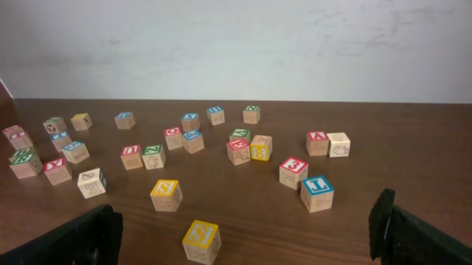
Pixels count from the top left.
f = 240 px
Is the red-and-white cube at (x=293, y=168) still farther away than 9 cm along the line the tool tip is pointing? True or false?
True

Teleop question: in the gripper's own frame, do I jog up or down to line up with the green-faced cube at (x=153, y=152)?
down

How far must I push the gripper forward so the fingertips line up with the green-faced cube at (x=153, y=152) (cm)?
28.6

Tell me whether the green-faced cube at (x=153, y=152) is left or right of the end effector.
left

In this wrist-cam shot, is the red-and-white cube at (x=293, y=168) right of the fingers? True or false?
True

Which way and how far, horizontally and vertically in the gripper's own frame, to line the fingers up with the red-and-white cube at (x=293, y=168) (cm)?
right by 8.3 and down by 11.5

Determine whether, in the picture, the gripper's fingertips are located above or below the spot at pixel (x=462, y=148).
Below

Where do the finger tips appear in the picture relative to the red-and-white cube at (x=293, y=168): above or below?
Below

